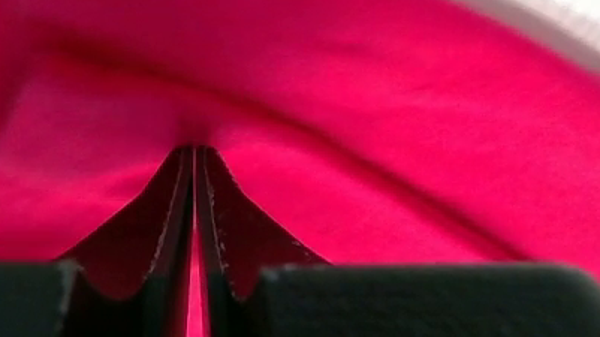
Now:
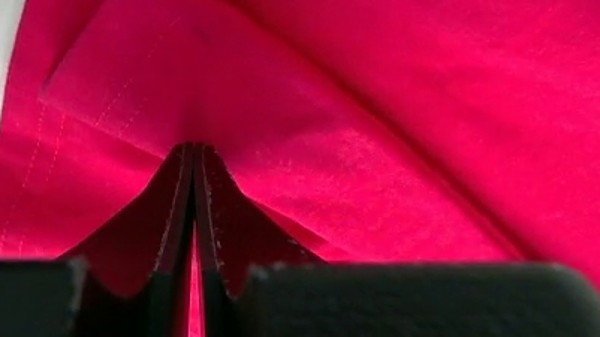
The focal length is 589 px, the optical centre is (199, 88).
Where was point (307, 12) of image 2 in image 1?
hidden
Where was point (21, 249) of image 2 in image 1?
out of view
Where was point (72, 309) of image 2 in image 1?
on the gripper
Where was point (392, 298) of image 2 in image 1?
on the gripper
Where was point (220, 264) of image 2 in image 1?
on the gripper
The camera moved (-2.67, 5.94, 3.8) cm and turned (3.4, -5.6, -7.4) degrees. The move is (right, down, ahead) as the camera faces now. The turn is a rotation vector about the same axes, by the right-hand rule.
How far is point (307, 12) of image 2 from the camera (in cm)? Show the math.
Match in image 1: hidden, so can't triangulate
Depth ≈ 13.1 cm
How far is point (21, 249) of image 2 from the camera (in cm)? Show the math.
Match in image 1: out of view, so can't triangulate
Depth ≈ 18.0 cm
